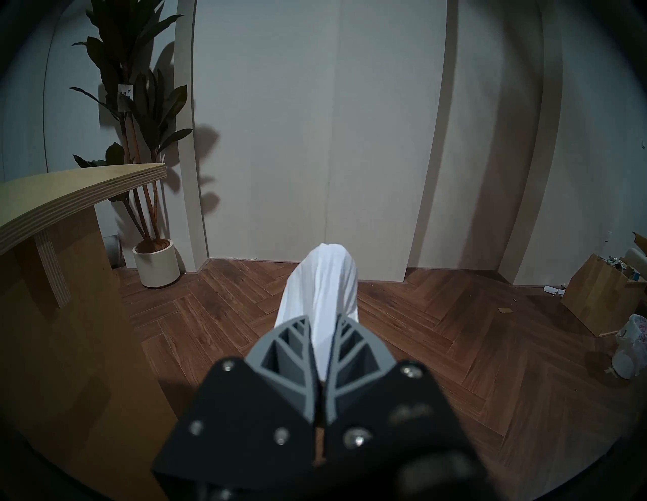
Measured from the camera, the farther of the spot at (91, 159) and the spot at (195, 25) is the spot at (91, 159).
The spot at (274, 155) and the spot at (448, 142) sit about 1.01 metres from each other.
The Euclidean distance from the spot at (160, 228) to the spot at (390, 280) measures 1.40 metres.
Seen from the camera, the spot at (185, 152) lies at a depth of 1.26 metres.
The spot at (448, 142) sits 1.34 metres from the camera.
